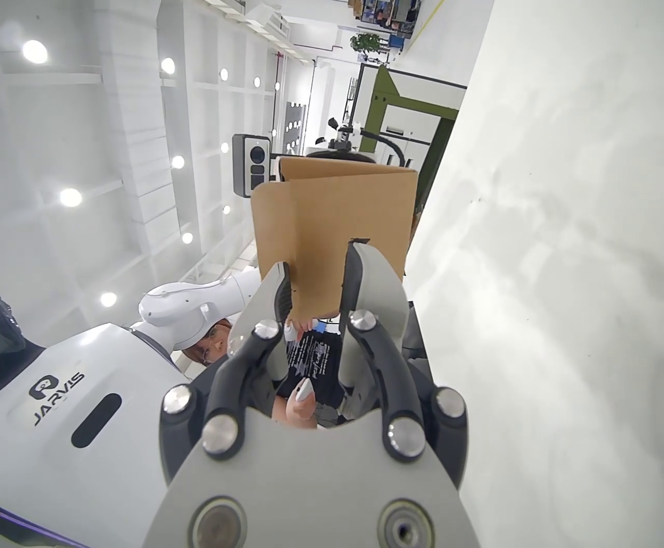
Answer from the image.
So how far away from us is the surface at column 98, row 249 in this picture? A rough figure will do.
12 feet
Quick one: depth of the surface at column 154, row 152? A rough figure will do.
13 feet
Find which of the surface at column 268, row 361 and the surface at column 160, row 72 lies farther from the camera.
the surface at column 160, row 72
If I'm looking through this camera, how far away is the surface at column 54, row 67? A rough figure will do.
9 feet
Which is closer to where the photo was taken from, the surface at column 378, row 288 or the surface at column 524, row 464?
the surface at column 378, row 288
